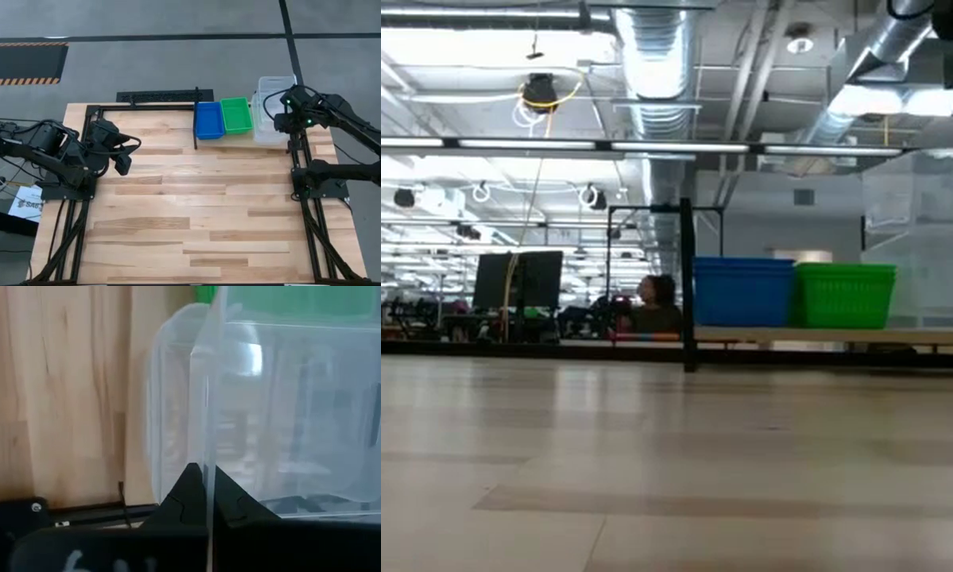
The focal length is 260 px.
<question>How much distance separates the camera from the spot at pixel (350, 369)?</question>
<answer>Its depth is about 10.3 in.</answer>
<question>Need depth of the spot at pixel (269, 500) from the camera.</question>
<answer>Somewhere near 10.7 in.</answer>
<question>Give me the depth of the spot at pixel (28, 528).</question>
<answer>It's 10.0 in away.</answer>
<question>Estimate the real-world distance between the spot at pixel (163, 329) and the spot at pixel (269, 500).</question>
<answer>Around 8.0 in.</answer>
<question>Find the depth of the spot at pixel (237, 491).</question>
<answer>Estimated at 3.1 in.</answer>
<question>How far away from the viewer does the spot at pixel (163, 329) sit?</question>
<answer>That's 9.9 in.</answer>
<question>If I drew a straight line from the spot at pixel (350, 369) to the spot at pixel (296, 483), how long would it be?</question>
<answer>Estimated: 4.8 in.</answer>
